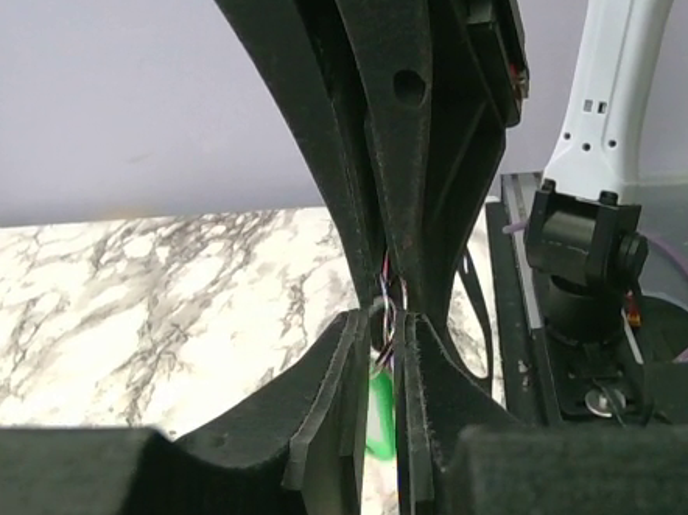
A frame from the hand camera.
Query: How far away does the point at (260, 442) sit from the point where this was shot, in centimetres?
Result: About 7.2 cm.
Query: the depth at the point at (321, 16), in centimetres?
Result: Depth: 14.8 cm.
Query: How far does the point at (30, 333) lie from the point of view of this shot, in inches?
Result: Estimated at 26.6 in.
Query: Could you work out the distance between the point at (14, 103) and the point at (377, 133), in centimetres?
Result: Just about 81.2 cm.
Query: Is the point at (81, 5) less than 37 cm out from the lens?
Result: no
